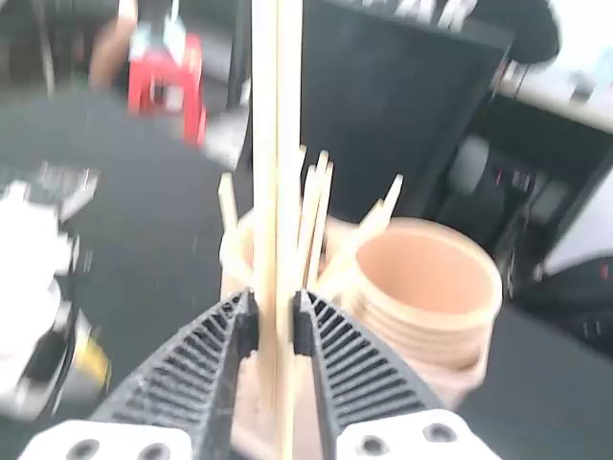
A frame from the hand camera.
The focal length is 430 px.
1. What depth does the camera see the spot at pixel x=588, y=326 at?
Approx. 33.9 in
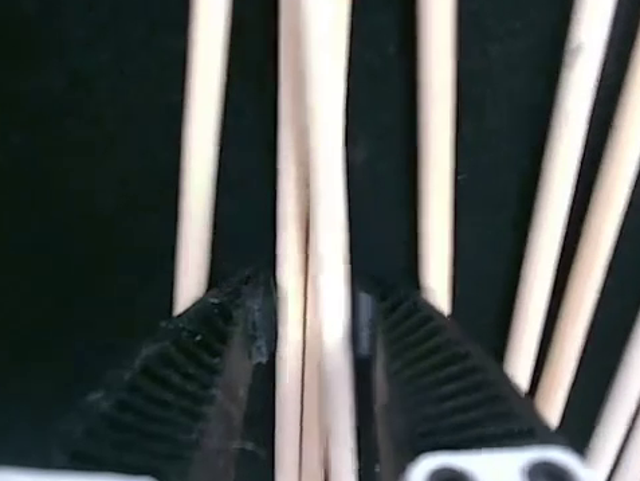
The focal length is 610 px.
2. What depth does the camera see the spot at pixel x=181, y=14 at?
Approx. 4.1 in
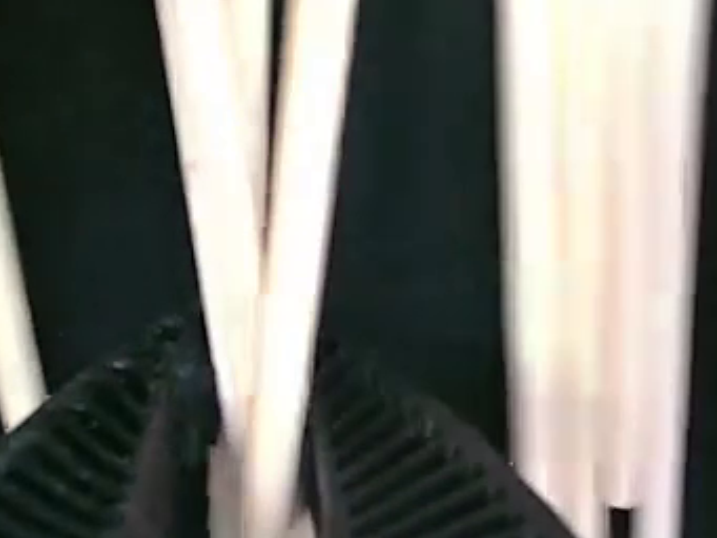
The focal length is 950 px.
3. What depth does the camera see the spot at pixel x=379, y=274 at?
Approx. 5.0 in
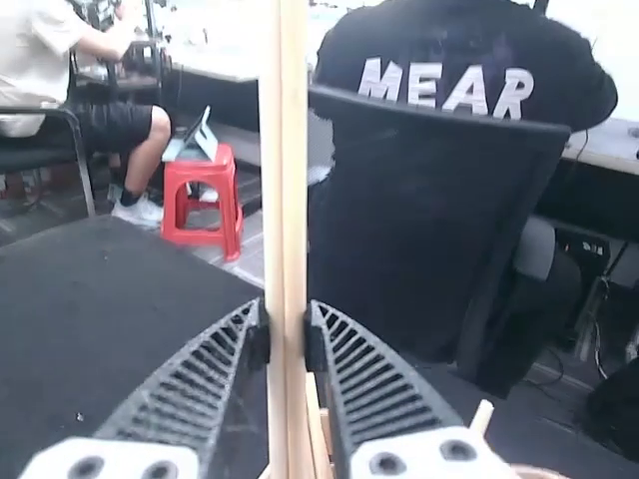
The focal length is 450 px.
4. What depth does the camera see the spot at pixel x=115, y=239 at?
Approx. 23.9 in
